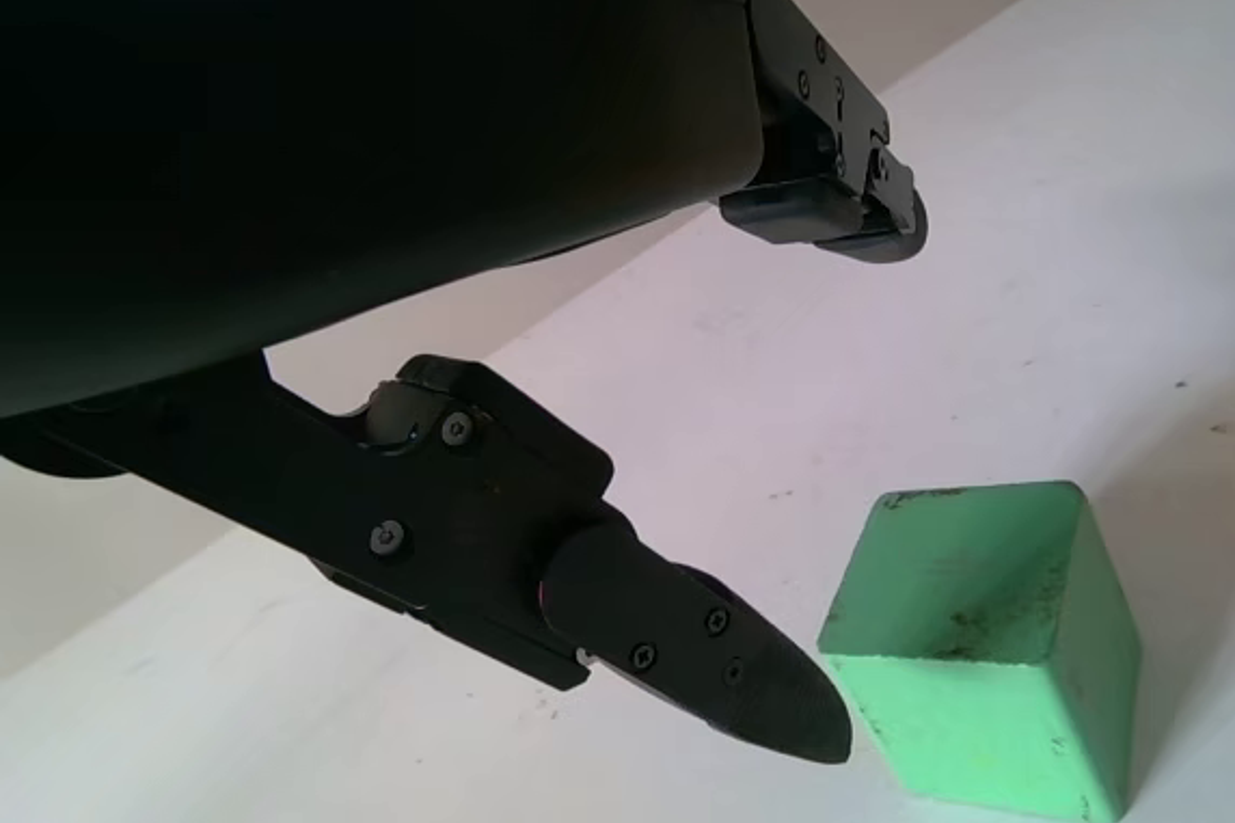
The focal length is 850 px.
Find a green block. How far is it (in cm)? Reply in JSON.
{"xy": [981, 644], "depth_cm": 14.2}
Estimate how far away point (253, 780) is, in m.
0.288
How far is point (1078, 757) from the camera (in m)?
0.145
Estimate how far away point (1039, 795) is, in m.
0.157
